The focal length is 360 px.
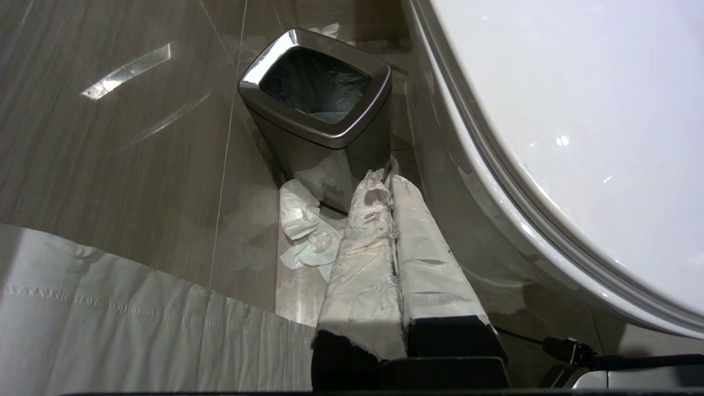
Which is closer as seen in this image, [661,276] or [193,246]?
[661,276]

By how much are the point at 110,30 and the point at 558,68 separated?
41.4 cm

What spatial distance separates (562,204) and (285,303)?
543 mm

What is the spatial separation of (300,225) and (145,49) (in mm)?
441

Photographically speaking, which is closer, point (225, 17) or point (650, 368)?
point (650, 368)

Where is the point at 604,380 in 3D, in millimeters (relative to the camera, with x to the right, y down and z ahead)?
(288, 201, 402)

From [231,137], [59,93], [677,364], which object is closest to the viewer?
[59,93]

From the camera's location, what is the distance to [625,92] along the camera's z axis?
0.322m

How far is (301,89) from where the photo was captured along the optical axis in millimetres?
672

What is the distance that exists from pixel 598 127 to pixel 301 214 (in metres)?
0.553

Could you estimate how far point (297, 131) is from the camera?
0.545m

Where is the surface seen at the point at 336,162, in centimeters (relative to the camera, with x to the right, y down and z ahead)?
(-2.5, -6.8, 57.6)

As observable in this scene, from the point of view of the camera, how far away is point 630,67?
0.331m

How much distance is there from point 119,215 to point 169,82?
0.172m

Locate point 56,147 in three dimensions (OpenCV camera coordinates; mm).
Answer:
(-213, -42, 255)

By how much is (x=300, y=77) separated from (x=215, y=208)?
30.5 cm

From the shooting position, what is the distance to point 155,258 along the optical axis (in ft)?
1.174

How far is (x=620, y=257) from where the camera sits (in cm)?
27.2

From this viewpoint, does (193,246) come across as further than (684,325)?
Yes

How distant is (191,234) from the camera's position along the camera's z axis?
425 millimetres

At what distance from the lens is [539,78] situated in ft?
1.098

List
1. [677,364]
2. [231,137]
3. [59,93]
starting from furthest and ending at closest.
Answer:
[231,137] > [677,364] > [59,93]

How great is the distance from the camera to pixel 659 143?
303 mm
